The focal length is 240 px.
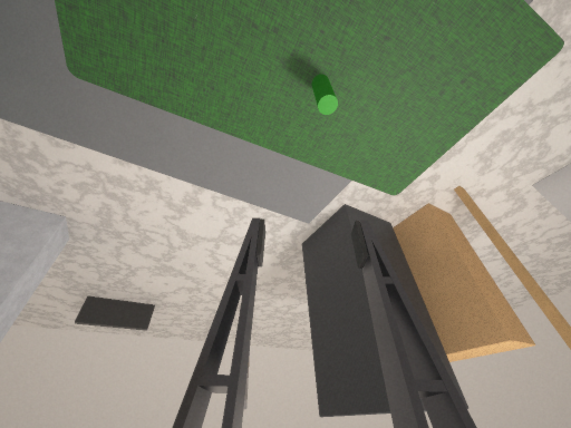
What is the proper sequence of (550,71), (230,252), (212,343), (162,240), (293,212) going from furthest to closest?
(230,252), (162,240), (550,71), (293,212), (212,343)

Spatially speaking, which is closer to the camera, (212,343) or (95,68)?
(212,343)

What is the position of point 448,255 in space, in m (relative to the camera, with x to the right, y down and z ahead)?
(0.959, 0.245, 1.399)

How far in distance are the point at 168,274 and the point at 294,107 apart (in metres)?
2.282

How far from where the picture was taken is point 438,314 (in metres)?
1.351

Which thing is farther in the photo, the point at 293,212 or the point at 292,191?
the point at 293,212

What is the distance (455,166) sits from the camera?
1.389m

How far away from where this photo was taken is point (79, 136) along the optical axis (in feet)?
1.343

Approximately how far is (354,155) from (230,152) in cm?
23.7

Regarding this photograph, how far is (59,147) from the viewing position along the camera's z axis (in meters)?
1.192

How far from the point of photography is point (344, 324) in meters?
1.273

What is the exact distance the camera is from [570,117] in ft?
3.877

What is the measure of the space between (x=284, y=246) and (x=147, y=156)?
1580 millimetres

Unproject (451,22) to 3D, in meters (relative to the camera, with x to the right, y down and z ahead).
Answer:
(0.216, -0.249, 0.310)

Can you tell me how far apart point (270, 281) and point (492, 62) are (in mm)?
2320

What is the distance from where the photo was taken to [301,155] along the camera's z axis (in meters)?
0.457

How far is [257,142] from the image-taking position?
1.415 ft
